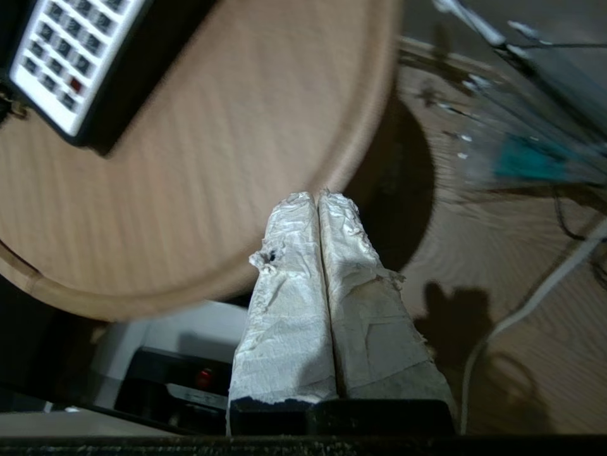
Distance of point [580, 266] from the lens?
A. 74.5 cm
B. 18.4 cm
C. 37.0 cm
Answer:
A
How far does point [203, 189] lie from the point of view of this shot?
A. 53.7 cm
B. 7.6 cm
C. 14.6 cm
D. 28.0 cm
Answer:
D
is point [191, 23] further away than 40 cm from cam
A. No
B. Yes
Answer:
A
how far away is point [288, 185] from point [580, 266]
A. 70.3 cm
B. 120.4 cm
Answer:
A
How far is point [74, 65] from me, looking through this camera?
A. 42.3 cm
B. 26.3 cm
Answer:
B
depth of point [105, 247]
A. 60.6 cm
B. 29.8 cm
Answer:
B
How far does point [288, 185] lie from the point of view of this shot?
A. 26.2 cm
B. 44.7 cm
Answer:
A
